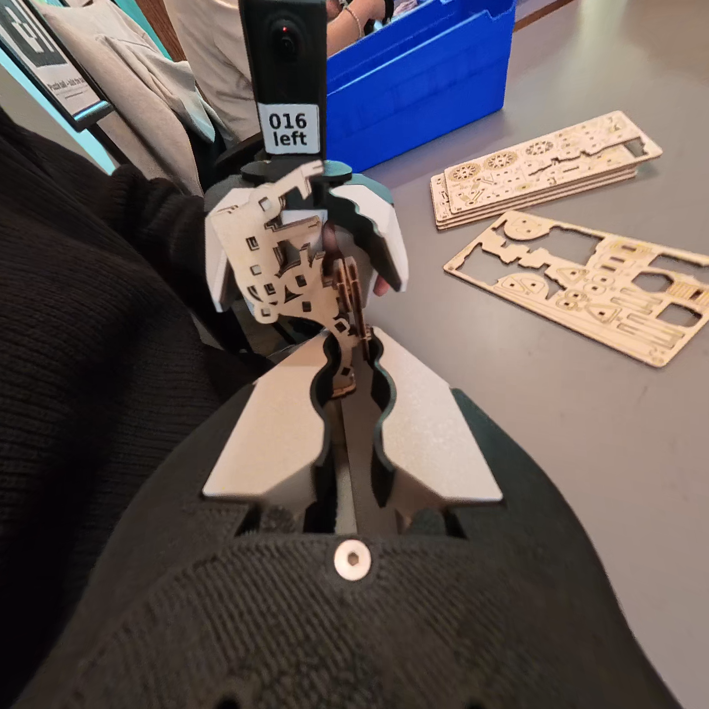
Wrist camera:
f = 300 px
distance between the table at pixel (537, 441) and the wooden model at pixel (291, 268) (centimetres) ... 16.7
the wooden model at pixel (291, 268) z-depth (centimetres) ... 10.9
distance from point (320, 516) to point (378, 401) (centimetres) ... 12.7
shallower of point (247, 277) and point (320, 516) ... point (247, 277)
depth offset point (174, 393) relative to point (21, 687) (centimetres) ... 9.8
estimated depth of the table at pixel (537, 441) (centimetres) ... 17.4
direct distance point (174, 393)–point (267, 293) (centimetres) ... 16.5
